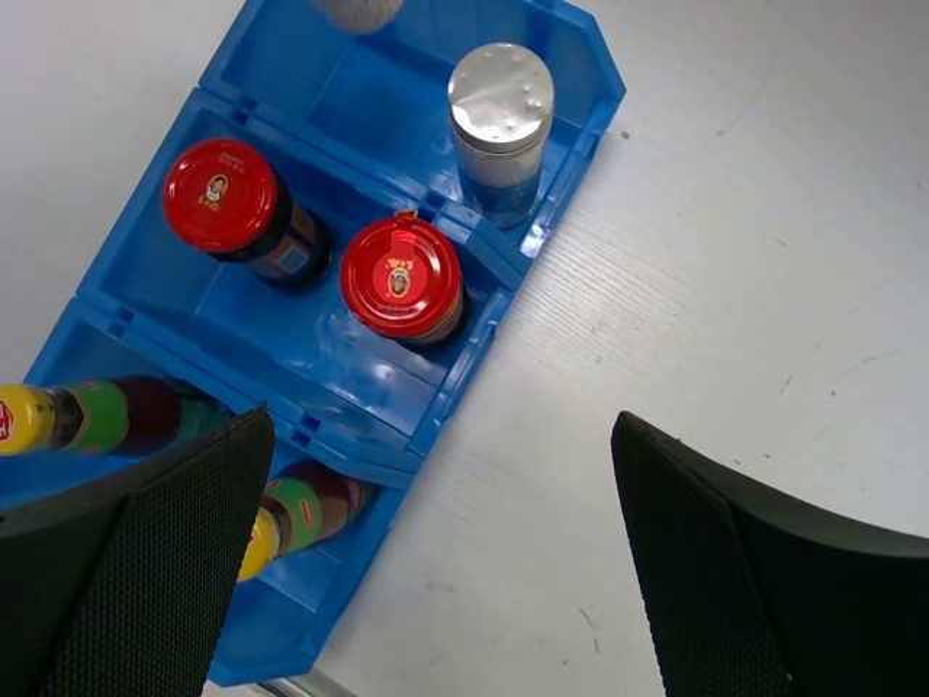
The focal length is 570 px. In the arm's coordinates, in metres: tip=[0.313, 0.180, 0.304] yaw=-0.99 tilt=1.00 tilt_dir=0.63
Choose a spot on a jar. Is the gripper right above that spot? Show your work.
Jar: at (230, 206)
Spot straight below the gripper: (483, 421)
Offset right in the picture ≈ -0.138 m
Offset up in the picture ≈ 0.118 m
Picture right, in the arm's axes = (cos(yaw), sin(yaw)) = (cos(-0.99), sin(-0.99)) = (0.549, -0.836)
Picture up, in the arm's axes = (-sin(yaw), cos(yaw)) = (0.836, 0.549)
Move = offset right * picture right + offset up * picture up = -0.138 * (0.549, -0.836) + 0.118 * (0.836, 0.549) = (0.023, 0.180) m
Target = tip + move = (0.313, 0.180) + (0.023, 0.180) = (0.336, 0.360) m
Distance to move = sqrt(0.023^2 + 0.180^2) = 0.181 m
Lined up (within 0.02 m)? 0.181 >= 0.02, so no
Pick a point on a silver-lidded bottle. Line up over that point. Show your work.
Silver-lidded bottle: at (501, 87)
Spot straight below the gripper: (483, 421)
Offset right in the picture ≈ 0.014 m
Offset up in the picture ≈ 0.175 m
Picture right, in the arm's axes = (cos(yaw), sin(yaw)) = (cos(-0.99), sin(-0.99)) = (0.549, -0.836)
Picture up, in the arm's axes = (-sin(yaw), cos(yaw)) = (0.836, 0.549)
Move = offset right * picture right + offset up * picture up = 0.014 * (0.549, -0.836) + 0.175 * (0.836, 0.549) = (0.154, 0.084) m
Target = tip + move = (0.313, 0.180) + (0.154, 0.084) = (0.467, 0.264) m
Distance to move = sqrt(0.154^2 + 0.084^2) = 0.175 m
Already lined up (within 0.02 m)? 0.175 >= 0.02, so no
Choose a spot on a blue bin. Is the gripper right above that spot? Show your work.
Blue bin: at (340, 109)
Spot straight below the gripper: (483, 421)
Offset right in the picture ≈ -0.118 m
Offset up in the picture ≈ 0.252 m
Picture right, in the arm's axes = (cos(yaw), sin(yaw)) = (cos(-0.99), sin(-0.99)) = (0.549, -0.836)
Picture up, in the arm's axes = (-sin(yaw), cos(yaw)) = (0.836, 0.549)
Move = offset right * picture right + offset up * picture up = -0.118 * (0.549, -0.836) + 0.252 * (0.836, 0.549) = (0.146, 0.237) m
Target = tip + move = (0.313, 0.180) + (0.146, 0.237) = (0.459, 0.417) m
Distance to move = sqrt(0.146^2 + 0.237^2) = 0.278 m
Lined up (within 0.02 m)? 0.278 >= 0.02, so no
